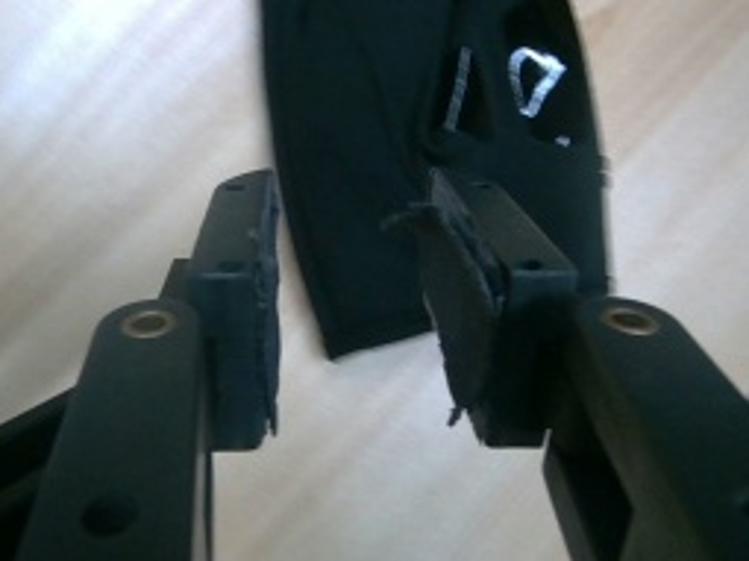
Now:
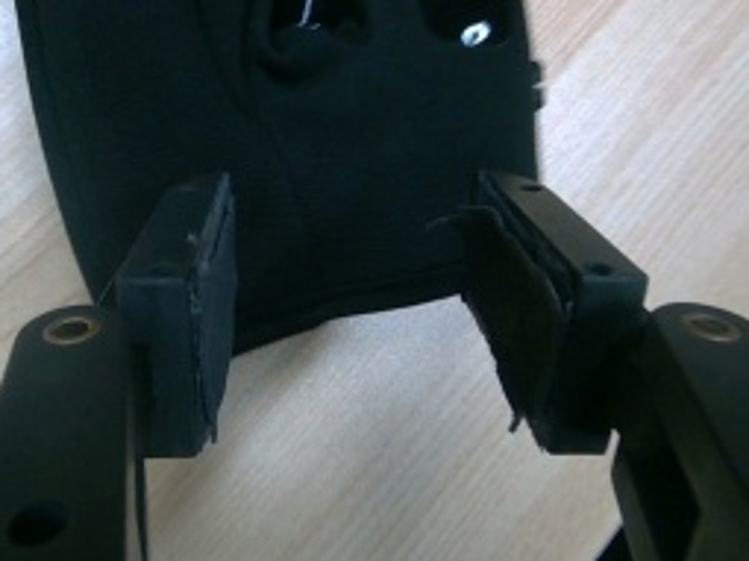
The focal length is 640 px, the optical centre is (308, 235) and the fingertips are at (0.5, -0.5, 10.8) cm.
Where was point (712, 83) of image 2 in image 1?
[736, 174]
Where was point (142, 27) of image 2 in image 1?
[349, 134]
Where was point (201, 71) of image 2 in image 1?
[384, 162]
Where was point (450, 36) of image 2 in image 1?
[545, 138]
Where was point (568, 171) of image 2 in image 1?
[629, 233]
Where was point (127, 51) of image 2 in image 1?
[339, 150]
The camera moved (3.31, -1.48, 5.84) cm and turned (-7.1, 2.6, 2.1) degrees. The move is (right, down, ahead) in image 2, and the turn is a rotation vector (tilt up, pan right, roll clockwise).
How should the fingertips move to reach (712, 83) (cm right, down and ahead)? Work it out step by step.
Same point in image 1: (736, 174)
Lens distortion: small, but the parallax is too slight for a reliable depth
Depth by eye ≈ 15.7 cm
Right of the camera = (x - centre x) × depth / focal length = (712 - 308) × 15.7 / 640 = 9.9 cm
Down from the camera = (y - centre y) × depth / focal length = (83 - 235) × 15.7 / 640 = -3.7 cm
Offset = (right, down, depth) - fingertips = (9.9, -3.7, 15.7) - (0.5, -0.5, 10.8) = (9.4, -3.2, 4.9) cm
Between the fingers? no
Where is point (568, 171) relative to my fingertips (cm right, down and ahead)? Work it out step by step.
Same point in image 1: (629, 233)
Lens distortion: small, but the parallax is too slight for a reliable depth
Depth by eye ≈ 14.9 cm
Right of the camera = (x - centre x) × depth / focal length = (568 - 308) × 14.9 / 640 = 6.1 cm
Down from the camera = (y - centre y) × depth / focal length = (171 - 235) × 14.9 / 640 = -1.5 cm
Offset = (right, down, depth) - fingertips = (6.1, -1.5, 14.9) - (0.5, -0.5, 10.8) = (5.6, -1.0, 4.1) cm
Between the fingers? no
